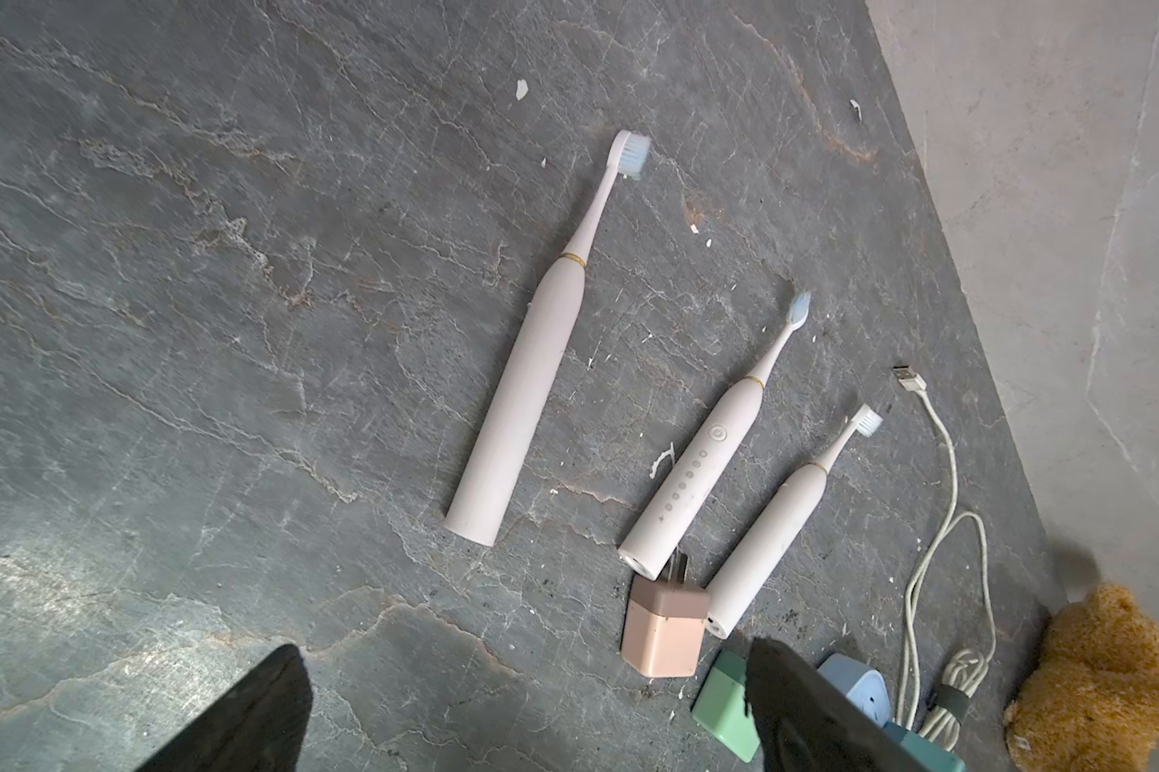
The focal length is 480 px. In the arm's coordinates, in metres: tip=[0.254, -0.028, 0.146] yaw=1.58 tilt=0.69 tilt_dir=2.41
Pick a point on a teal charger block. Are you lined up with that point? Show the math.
Teal charger block: at (720, 706)
Spot straight below the gripper: (383, 534)
Offset right in the image ≈ 0.199 m
Offset up in the image ≈ -0.118 m
Image right, in the arm's axes = (cos(yaw), sin(yaw)) = (cos(1.58), sin(1.58)) = (-0.009, 1.000)
Image up, in the arm's axes = (-sin(yaw), cos(yaw)) = (-1.000, -0.009)
Move = offset right × image right + offset up × image up = 0.199 × (-0.009, 1.000) + (-0.118) × (-1.000, -0.009) = (0.116, 0.200) m
Goal = tip + move = (0.254, -0.028) + (0.116, 0.200) = (0.370, 0.172) m
Length of the move = √(0.116² + 0.200²) = 0.231 m
Lined up (within 0.02 m)? 0.231 ≥ 0.02, so no
